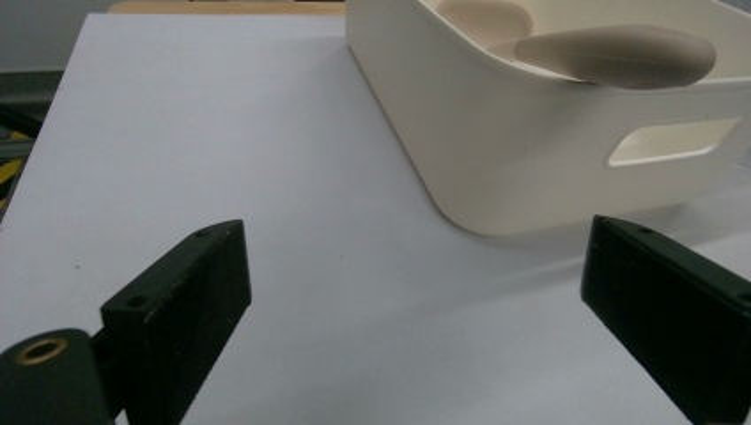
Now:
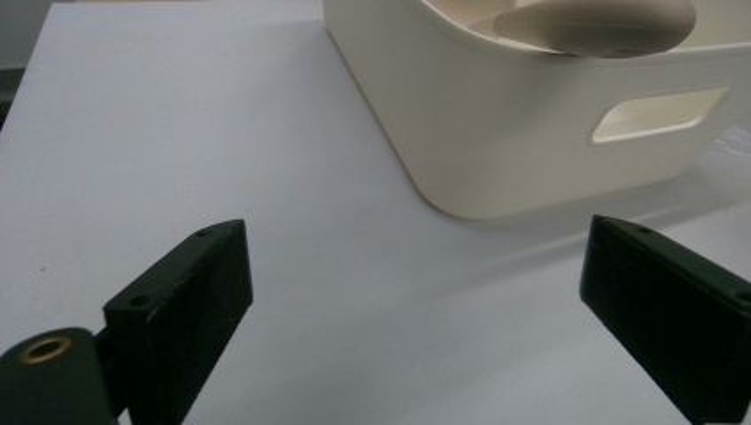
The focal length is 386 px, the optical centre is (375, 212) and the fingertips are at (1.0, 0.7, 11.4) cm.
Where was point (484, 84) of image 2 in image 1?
[506, 106]
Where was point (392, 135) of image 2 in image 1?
[410, 150]
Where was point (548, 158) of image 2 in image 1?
[564, 179]
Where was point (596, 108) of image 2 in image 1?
[613, 134]
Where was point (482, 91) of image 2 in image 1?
[503, 112]
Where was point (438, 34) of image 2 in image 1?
[462, 57]
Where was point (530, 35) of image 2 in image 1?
[551, 62]
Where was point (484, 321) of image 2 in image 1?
[496, 336]
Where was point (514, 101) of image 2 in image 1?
[534, 124]
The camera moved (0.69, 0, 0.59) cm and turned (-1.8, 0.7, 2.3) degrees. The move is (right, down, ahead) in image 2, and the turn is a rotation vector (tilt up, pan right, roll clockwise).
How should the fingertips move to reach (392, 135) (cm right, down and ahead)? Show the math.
In image 1: (410, 150)
Lens distortion: small
Without the rotation = (410, 150) rotated by (1.8, -0.7, -2.3) degrees = (403, 136)
Disparity in x = 403 - 392 = 11 px
Pixels from centre = 403 - 375 = 28 px
Depth = (focal length * move right - pixels from centre * move ahead) / disparity = (386 * 0.69 - 28 * 0.59) / 11 = (266.34 - 16.52) / 11 = 249.82 / 11 = 22.7 cm
Right of the camera = (x - centre x) * depth / focal length = (392 - 375) * 22.7 / 386 = 1.0 cm
Down from the camera = (y - centre y) * depth / focal length = (135 - 212) * 22.7 / 386 = -4.5 cm
Offset = (right, down, depth) - fingertips = (1.0, -4.5, 22.7) - (1.0, 0.7, 11.4) = (0.0, -5.2, 11.3) cm
Between the fingers? no
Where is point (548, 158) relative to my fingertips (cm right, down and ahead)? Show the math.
In image 1: (564, 179)
Lens distortion: small
Without the rotation = (564, 179) rotated by (1.8, -0.7, -2.3) degrees = (557, 160)
Disparity in x = 557 - 548 = 9 px, too small to triangulate
Estimated depth ≈ 16.6 cm
Right of the camera = (x - centre x) * depth / focal length = (548 - 375) * 16.6 / 386 = 7.4 cm
Down from the camera = (y - centre y) * depth / focal length = (158 - 212) * 16.6 / 386 = -2.3 cm
Offset = (right, down, depth) - fingertips = (7.4, -2.3, 16.6) - (1.0, 0.7, 11.4) = (6.4, -3.0, 5.2) cm
Between the fingers? no
